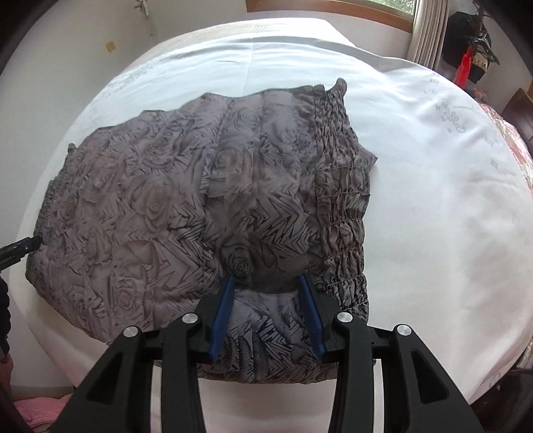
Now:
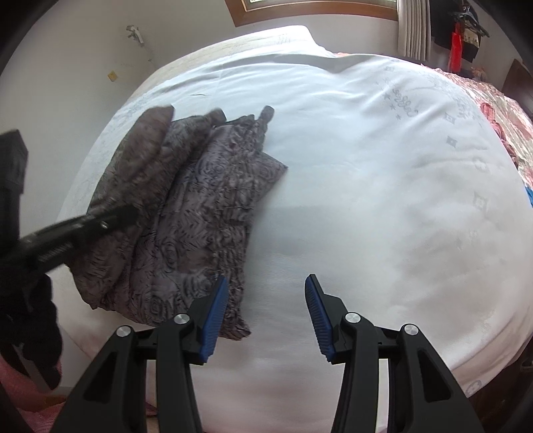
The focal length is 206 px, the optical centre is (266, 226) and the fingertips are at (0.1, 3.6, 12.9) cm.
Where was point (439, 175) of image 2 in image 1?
[488, 193]
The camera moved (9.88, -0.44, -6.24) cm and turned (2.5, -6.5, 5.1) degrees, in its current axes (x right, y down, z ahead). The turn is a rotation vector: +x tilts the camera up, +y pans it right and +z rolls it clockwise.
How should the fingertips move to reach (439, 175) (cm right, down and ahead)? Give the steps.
Same point in image 1: (488, 193)
Lens distortion: too large to triangulate
Depth by eye ≈ 18.1 cm
Right of the camera ≈ 21.5 cm
Down from the camera ≈ -6.2 cm
Offset = (right, down, depth) - fingertips = (21.5, -6.2, 18.1) - (0.1, 3.6, 12.9) = (21.4, -9.8, 5.2) cm
If I closed now, would that point be between the fingertips? no
